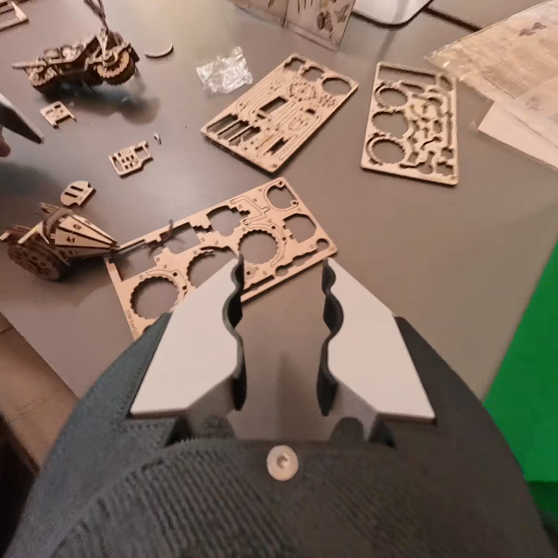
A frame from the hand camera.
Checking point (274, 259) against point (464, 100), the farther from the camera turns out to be point (464, 100).
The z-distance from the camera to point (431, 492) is 4 cm.
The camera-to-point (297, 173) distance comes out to 25 cm.
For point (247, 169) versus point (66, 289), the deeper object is point (247, 169).
